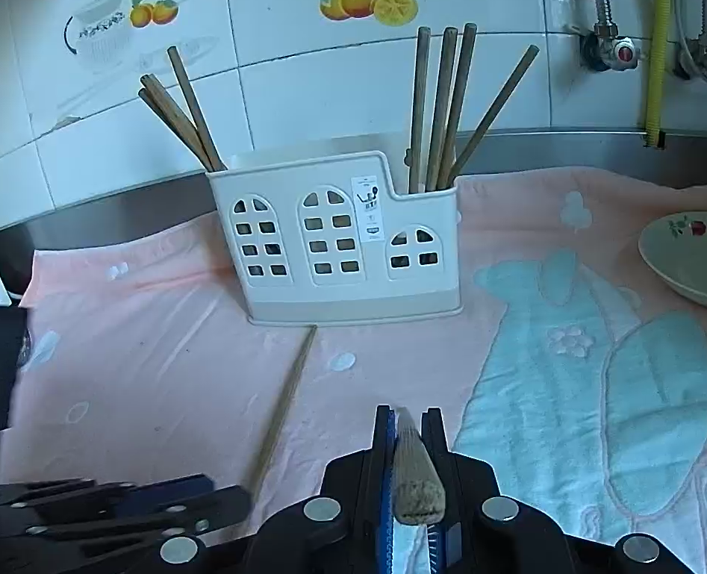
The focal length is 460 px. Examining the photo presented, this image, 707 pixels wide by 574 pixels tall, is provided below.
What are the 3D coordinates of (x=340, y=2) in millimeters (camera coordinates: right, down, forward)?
(-21, -293, 409)

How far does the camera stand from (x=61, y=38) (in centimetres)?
43.7

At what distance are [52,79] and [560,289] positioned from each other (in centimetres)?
65.2

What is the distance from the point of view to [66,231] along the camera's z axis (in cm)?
54.9

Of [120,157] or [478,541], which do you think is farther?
[120,157]

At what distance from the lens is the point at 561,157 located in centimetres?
43.5

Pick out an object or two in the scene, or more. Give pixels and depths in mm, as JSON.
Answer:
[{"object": "holder", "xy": [340, 238], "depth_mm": 349}]

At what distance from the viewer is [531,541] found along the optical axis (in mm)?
62

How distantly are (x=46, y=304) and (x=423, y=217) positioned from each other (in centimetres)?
51.6

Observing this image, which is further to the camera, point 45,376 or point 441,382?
point 45,376

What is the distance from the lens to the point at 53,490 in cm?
16.7

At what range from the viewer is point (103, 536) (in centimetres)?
12.7

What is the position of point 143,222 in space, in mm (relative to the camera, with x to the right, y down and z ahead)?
(-262, -82, 526)

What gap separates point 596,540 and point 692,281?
276 mm

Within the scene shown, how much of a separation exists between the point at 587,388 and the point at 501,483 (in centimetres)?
9.7

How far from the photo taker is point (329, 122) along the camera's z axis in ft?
1.563

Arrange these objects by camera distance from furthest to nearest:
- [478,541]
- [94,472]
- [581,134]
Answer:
1. [581,134]
2. [94,472]
3. [478,541]

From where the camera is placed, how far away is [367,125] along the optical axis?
473 mm
